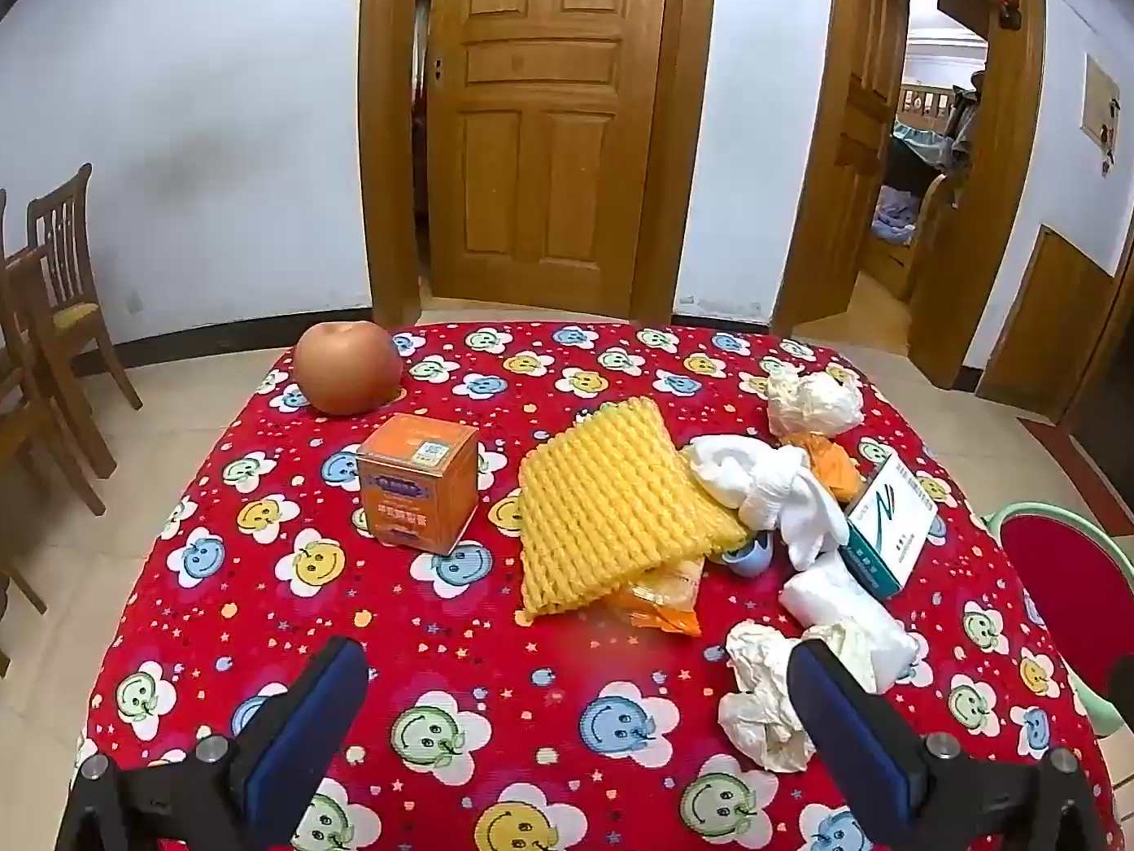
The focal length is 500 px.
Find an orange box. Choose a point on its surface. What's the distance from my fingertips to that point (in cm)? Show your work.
Where the fingertips would meet: pixel (579, 628), depth ~ 13.1 cm
Orange box: pixel (419, 479), depth ~ 20.3 cm
Ahead = object depth - fingertip depth = 20.3 - 13.1 = 7.2 cm
Right of the fingertips ~ -6.8 cm
Down from the fingertips ~ -4.2 cm
Total distance = sqrt(ahead**2 + right**2 + down**2) = sqrt(7.2**2 + (-6.8)**2 + (-4.2)**2) = 10.8 cm
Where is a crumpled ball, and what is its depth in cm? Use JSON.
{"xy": [815, 402], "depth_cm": 28.3}
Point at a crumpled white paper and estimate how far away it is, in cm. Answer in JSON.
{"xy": [758, 704], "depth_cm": 15.6}
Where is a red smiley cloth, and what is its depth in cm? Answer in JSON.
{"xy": [553, 739], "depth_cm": 17.4}
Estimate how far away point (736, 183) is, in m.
1.217
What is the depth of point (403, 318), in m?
1.553
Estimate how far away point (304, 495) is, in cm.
25.4
